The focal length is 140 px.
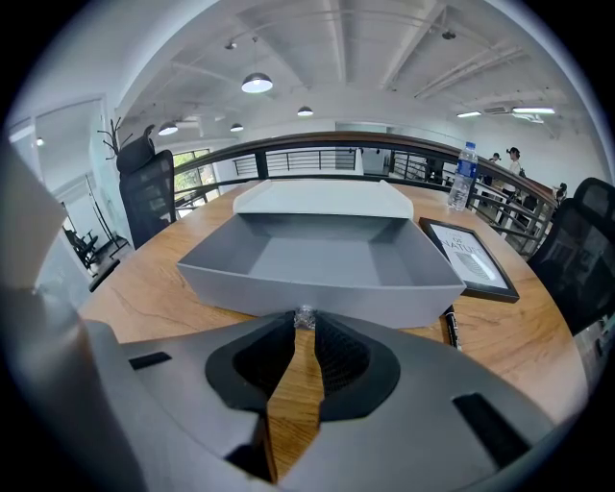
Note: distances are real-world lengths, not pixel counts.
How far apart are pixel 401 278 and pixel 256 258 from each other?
184 mm

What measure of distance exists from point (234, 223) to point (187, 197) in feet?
20.86

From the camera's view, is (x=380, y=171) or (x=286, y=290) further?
(x=380, y=171)

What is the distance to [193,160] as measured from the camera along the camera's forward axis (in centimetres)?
89.1

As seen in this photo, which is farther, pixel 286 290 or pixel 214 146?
pixel 214 146

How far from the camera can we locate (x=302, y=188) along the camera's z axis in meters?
0.24

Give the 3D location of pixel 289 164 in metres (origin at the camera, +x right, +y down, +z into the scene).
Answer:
(-0.810, -3.350, 5.727)

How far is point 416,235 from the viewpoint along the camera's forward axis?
5.91 inches

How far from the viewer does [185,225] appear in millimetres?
340

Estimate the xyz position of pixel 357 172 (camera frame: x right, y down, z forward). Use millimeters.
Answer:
(1834, -2635, 4939)

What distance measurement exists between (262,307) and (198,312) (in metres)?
0.09

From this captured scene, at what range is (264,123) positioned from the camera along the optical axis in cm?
470.8

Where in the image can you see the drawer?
(317, 280)

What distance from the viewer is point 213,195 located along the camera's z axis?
5.18 metres

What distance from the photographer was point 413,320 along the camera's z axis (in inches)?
4.28

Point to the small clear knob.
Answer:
(305, 316)

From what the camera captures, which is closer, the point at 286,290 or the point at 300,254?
the point at 286,290

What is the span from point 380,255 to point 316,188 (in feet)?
0.48

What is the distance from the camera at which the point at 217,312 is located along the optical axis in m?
0.14
